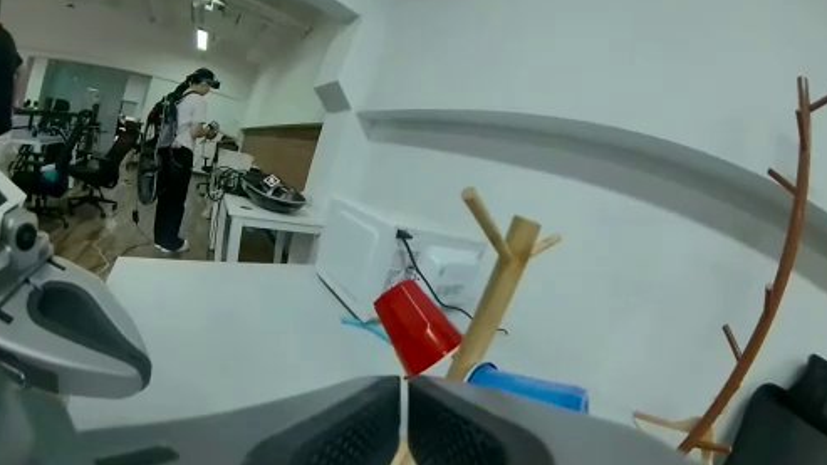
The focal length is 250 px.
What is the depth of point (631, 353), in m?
0.610
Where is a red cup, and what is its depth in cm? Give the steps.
Location: (415, 324)
Endpoints: (390, 290), (437, 359)
Span in pixels = √((437 − 390)² + (359 − 290)²) = 83 px
True span ≈ 7.3 cm
Distance = focal length × true span ÷ span in pixels = 250 × 7.3 ÷ 83 = 22.0 cm
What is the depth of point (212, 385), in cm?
28.9
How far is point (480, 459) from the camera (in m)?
0.063
